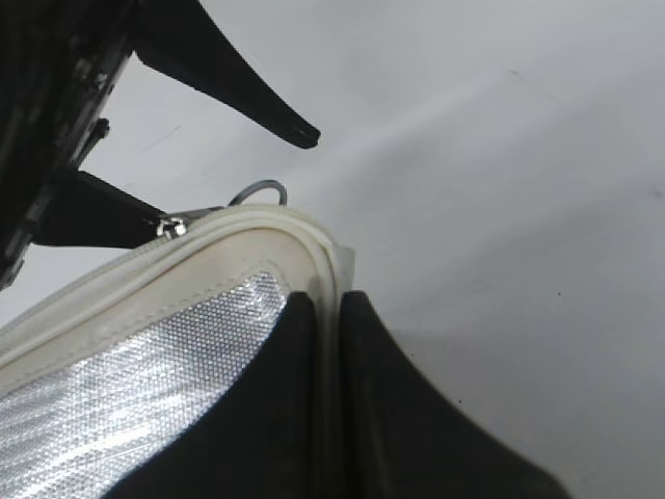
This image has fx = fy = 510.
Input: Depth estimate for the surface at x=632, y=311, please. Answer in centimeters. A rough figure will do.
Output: The surface at x=632, y=311 sits about 20 centimeters away.
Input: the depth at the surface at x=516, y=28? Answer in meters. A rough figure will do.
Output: The depth is 0.26 meters.
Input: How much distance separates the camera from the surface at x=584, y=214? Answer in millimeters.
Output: Around 215 millimeters.
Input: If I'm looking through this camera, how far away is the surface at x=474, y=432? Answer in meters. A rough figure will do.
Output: About 0.07 meters from the camera.
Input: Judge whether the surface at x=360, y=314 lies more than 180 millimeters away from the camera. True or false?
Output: false
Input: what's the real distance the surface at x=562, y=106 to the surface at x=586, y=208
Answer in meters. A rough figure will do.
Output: I'd say 0.05 meters.
